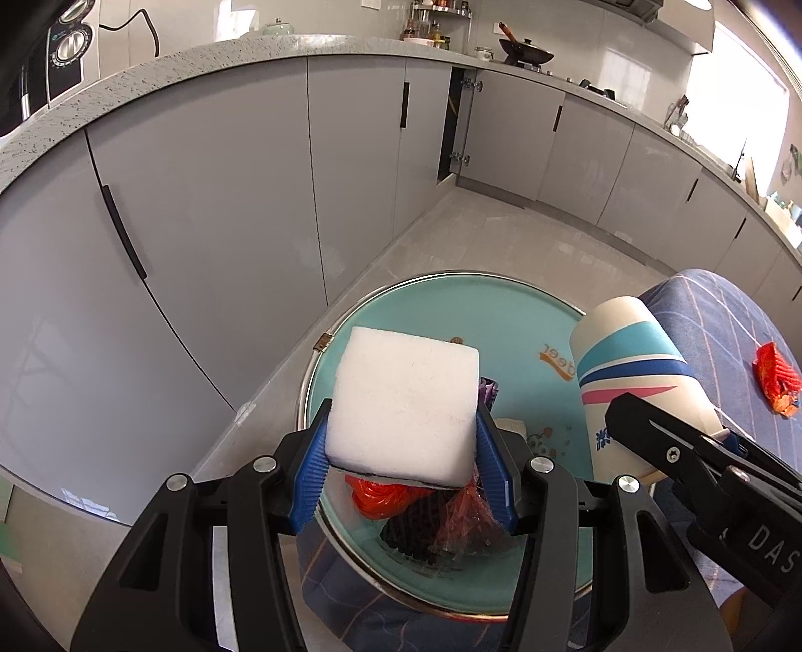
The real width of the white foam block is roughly 0.052 m.
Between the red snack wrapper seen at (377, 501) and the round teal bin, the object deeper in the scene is the round teal bin.
